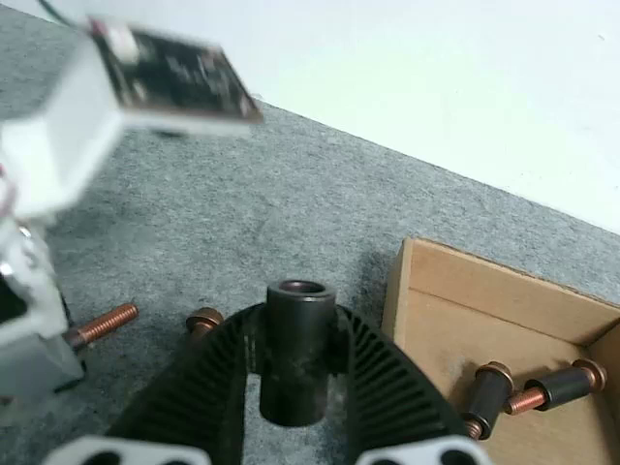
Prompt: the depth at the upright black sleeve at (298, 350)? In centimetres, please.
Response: That's 11.6 centimetres.

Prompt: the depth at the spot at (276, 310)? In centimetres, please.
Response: That's 11.7 centimetres.

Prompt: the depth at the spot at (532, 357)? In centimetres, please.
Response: That's 27.8 centimetres.

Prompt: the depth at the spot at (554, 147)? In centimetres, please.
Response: That's 41.5 centimetres.

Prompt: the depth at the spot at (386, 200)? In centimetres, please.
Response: That's 38.0 centimetres.

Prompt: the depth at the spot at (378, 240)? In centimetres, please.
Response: That's 33.3 centimetres.

